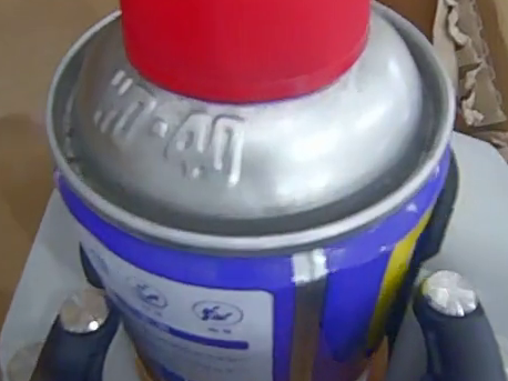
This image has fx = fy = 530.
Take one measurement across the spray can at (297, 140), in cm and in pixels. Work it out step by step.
Actual size ≈ 6.0 cm
Edges: (49, 103), (448, 164)
Size in pixels = √((448 - 49)² + (164 - 103)²) = 404 px
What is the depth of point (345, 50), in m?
0.070
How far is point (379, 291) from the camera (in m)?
0.085
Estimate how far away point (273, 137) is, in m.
0.068
